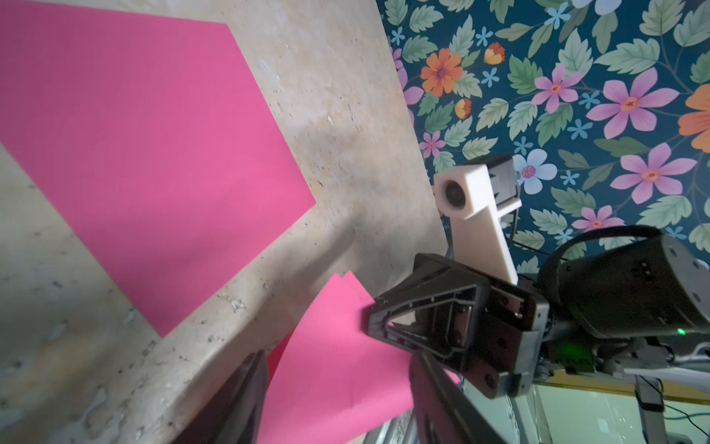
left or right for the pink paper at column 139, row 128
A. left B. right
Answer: A
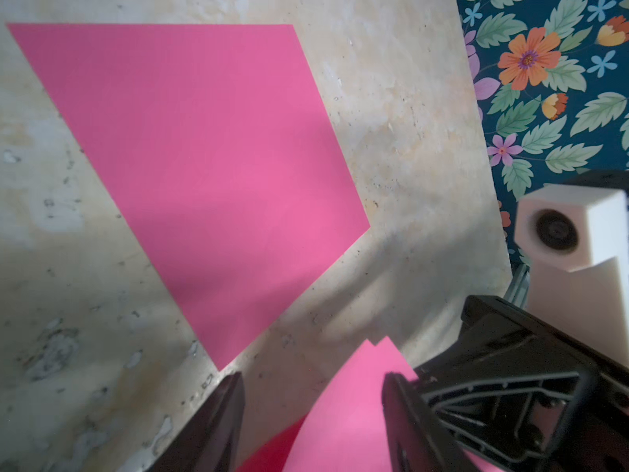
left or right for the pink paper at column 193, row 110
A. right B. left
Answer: B
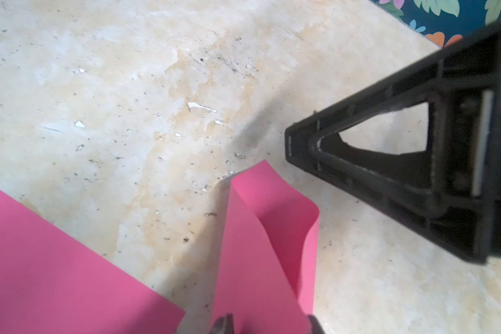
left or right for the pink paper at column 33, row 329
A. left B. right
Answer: A
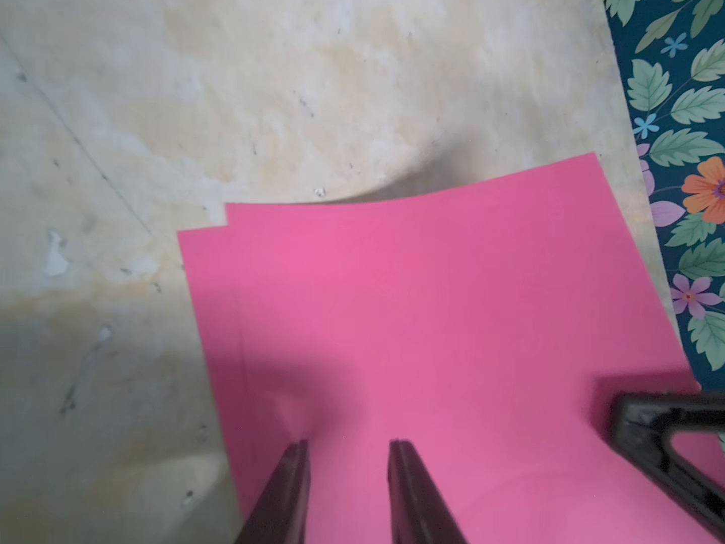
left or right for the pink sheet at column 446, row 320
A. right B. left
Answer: A
